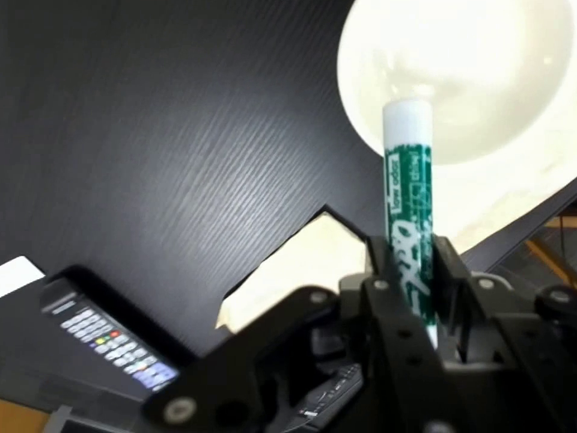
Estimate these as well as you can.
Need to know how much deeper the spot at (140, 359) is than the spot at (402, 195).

roughly 12.4 in

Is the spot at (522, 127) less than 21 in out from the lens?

yes

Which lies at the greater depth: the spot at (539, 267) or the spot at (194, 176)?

the spot at (539, 267)

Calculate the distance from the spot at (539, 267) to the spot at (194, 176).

roughly 61.8 in

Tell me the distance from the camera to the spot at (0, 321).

roughly 18.0 in

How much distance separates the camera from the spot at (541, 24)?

roughly 9.3 in

